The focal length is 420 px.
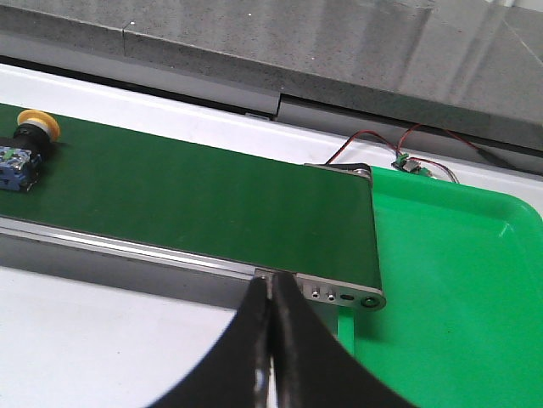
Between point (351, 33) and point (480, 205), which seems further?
point (351, 33)

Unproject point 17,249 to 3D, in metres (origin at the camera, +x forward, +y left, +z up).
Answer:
(0.365, 0.218, -0.048)

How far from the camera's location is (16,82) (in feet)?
1.953

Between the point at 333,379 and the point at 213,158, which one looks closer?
the point at 333,379

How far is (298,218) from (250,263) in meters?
0.072

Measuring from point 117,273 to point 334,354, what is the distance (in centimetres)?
33.6

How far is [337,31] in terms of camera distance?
0.704 m

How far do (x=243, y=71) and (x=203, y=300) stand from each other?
328mm

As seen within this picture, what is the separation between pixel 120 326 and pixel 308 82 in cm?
38.8

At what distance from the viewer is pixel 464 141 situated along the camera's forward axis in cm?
61.9

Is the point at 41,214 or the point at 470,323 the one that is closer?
the point at 41,214

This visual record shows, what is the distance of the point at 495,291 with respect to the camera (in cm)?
45.5

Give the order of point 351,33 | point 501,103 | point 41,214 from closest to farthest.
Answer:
point 41,214, point 501,103, point 351,33

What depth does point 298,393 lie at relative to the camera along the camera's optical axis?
63 millimetres

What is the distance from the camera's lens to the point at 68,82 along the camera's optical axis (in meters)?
0.617

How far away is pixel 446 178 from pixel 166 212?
16.06 inches

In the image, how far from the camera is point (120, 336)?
1.163ft

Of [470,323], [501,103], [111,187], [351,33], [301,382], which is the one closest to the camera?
[301,382]

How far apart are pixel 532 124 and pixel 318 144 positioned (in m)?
0.288

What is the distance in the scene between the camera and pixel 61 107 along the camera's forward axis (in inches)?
22.53

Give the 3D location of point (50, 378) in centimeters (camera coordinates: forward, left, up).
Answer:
(32.0, 16.6, -14.0)

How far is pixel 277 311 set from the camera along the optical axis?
0.091 meters

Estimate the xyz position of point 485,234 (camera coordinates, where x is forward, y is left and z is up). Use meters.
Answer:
(0.523, -0.269, -0.050)
